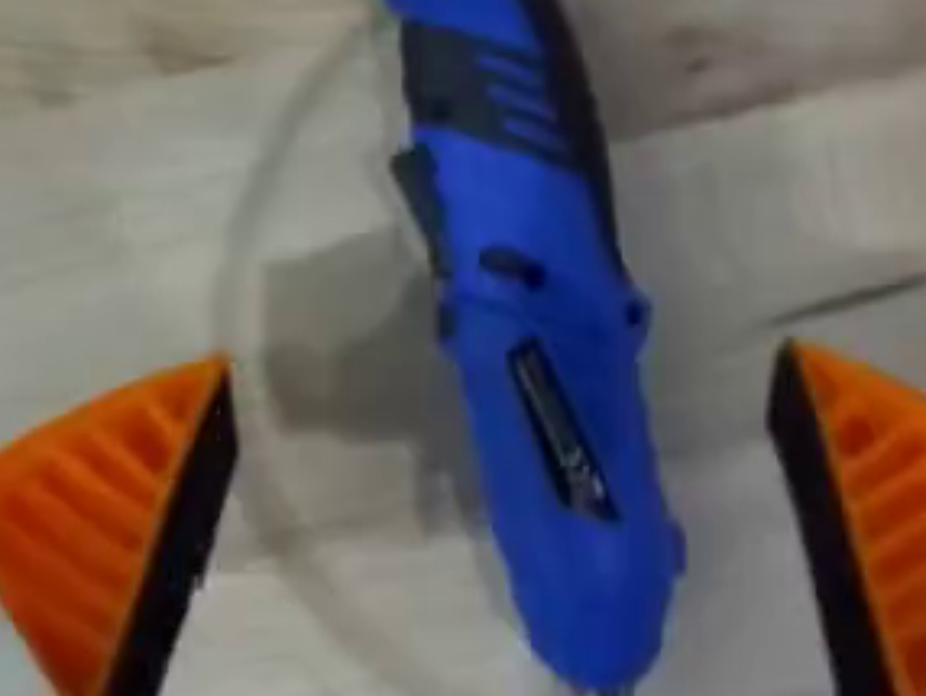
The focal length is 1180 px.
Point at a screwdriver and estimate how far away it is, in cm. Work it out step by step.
Pixel: (522, 419)
Endpoints: (447, 355), (645, 304)
Apparent size = sqrt((645 - 447)^2 + (355 - 304)^2) = 204 px
Real size ≈ 5.4 cm
Depth = focal length * real size / apparent size = 1180 * 5.4 / 204 = 31.2 cm
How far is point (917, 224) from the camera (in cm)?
34.3
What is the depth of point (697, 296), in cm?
34.3
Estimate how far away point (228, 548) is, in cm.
34.7
